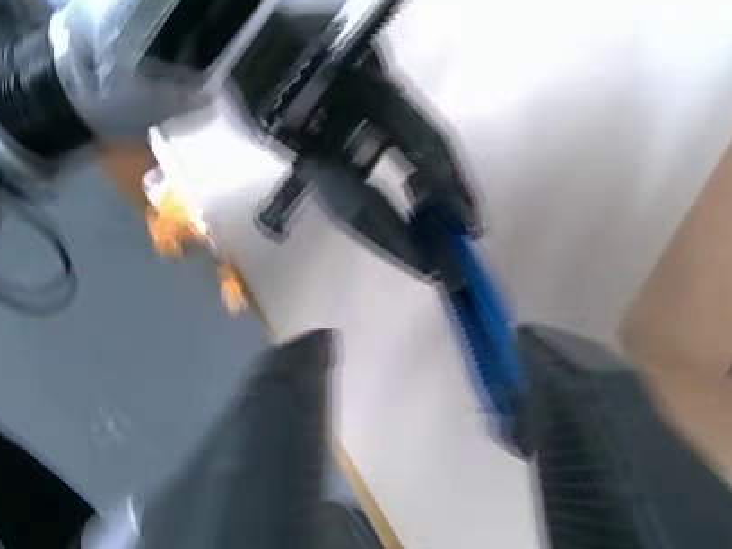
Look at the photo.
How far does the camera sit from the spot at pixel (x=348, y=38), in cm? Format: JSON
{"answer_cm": 22.5}
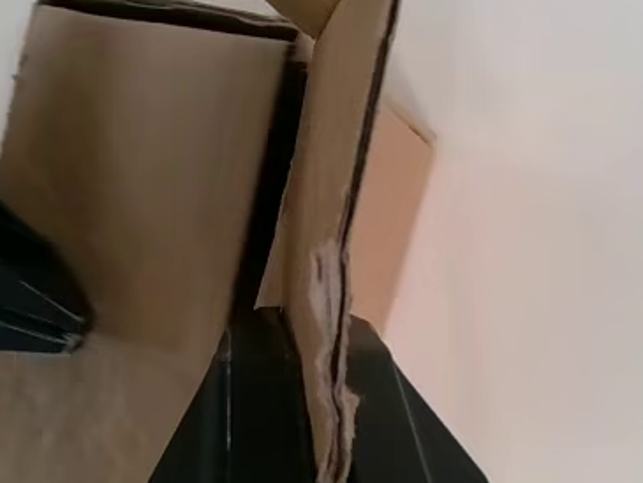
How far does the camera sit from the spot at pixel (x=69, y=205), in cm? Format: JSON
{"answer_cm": 11.7}
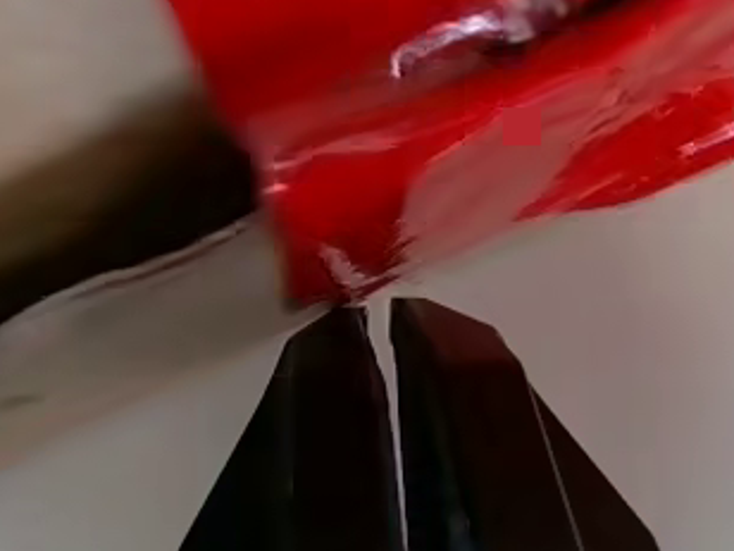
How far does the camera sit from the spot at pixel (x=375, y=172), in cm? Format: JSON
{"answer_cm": 6.2}
